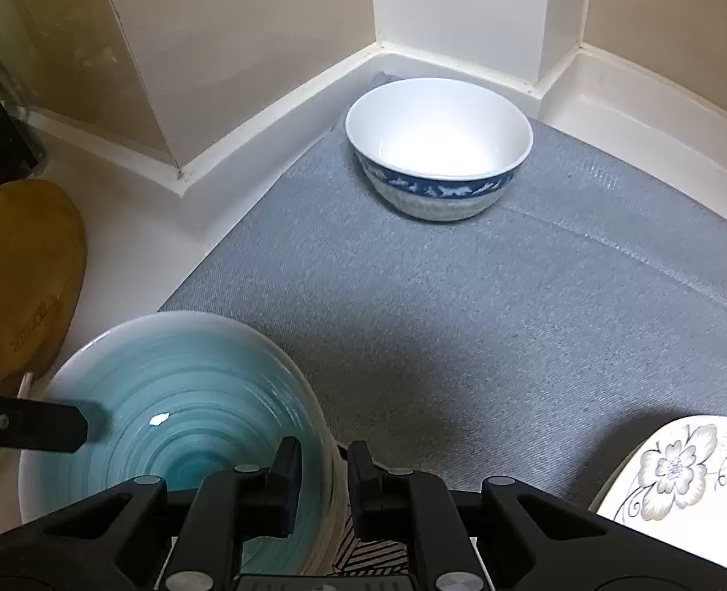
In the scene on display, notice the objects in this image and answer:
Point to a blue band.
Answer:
[440, 186]

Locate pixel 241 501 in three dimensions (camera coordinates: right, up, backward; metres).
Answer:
(-0.024, -0.041, -0.083)

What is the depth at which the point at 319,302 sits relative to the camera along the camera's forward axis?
270 millimetres

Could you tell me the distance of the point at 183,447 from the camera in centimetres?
15.9

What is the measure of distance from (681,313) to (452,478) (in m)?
0.194

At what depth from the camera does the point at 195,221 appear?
0.949ft

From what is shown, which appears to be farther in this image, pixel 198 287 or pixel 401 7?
pixel 401 7

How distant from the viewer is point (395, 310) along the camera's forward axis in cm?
26.5

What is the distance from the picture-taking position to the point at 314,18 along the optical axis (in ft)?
0.981

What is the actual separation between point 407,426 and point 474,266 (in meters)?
0.112

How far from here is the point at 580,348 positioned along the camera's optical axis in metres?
0.245

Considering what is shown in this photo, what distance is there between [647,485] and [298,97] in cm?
33.0

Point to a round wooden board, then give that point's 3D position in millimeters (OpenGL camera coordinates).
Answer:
(18, 276), at (-271, 22, -287)

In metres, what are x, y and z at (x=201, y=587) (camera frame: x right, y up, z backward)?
(-0.021, -0.039, -0.049)

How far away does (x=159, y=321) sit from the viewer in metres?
0.150

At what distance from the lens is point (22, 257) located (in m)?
0.300

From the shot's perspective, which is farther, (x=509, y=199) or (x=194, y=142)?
(x=509, y=199)

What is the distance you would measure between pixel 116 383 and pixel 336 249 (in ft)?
0.566

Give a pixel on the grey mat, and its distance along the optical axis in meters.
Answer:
(515,331), 0.253 meters
